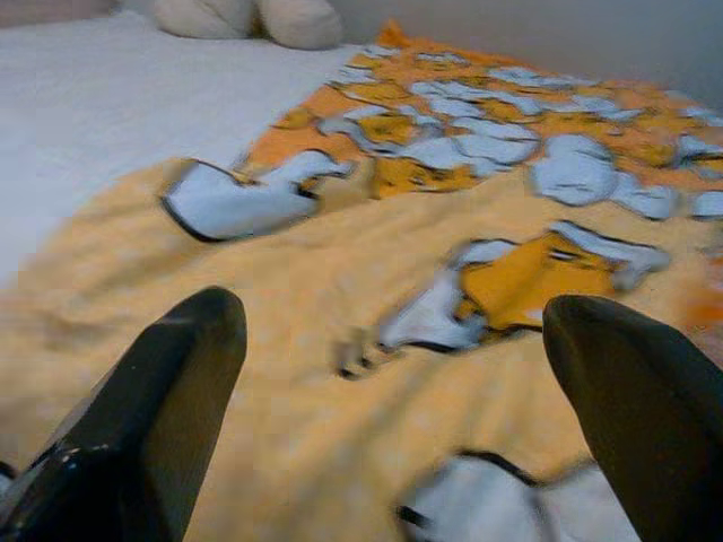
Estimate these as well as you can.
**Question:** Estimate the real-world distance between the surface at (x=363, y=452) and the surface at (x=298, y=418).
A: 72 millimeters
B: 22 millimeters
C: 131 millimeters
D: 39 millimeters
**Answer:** D

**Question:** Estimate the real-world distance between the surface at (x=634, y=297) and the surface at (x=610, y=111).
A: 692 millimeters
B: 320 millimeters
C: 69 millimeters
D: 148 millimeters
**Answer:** A

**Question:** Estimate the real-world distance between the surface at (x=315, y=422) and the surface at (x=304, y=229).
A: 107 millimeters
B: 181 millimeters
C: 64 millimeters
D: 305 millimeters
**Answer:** B

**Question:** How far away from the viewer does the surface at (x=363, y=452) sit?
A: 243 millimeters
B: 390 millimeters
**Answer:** A

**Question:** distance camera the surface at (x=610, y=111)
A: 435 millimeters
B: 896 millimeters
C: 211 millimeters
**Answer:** B

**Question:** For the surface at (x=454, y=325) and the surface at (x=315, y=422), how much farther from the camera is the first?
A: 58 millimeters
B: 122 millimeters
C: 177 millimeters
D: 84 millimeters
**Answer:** A

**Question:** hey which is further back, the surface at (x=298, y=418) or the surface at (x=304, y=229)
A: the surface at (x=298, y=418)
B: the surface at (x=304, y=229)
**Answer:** B

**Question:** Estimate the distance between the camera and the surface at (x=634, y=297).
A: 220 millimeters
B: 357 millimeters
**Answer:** B

